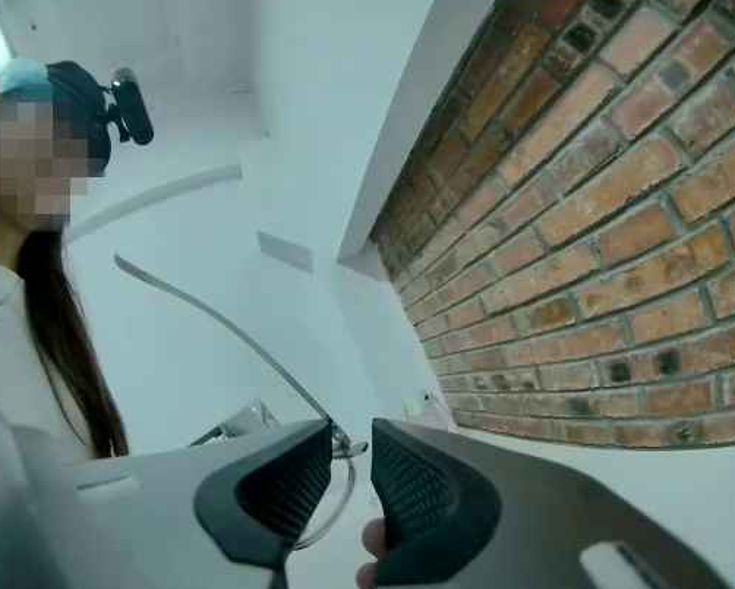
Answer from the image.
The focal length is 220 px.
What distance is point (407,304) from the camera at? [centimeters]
Estimated at 73.2 cm.
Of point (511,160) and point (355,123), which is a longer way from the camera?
Point (355,123), I'd say.
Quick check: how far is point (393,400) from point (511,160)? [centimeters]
About 68.8 cm.
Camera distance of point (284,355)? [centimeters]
Roughly 68.9 cm.
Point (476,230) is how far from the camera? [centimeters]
It's about 42.0 cm away.
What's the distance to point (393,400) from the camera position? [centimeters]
Its depth is about 66.2 cm.
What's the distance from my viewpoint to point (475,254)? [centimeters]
Point (475,254) sits about 43.9 cm away.
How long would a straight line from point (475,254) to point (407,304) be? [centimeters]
About 32.8 cm, straight-line.
